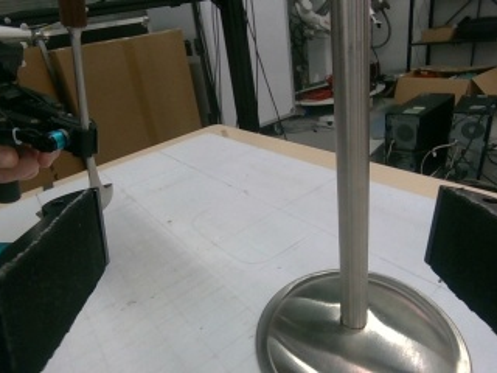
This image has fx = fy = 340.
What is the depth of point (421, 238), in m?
0.34
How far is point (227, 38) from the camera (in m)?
1.49
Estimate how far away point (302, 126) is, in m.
2.96
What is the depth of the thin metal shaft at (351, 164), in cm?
18.6
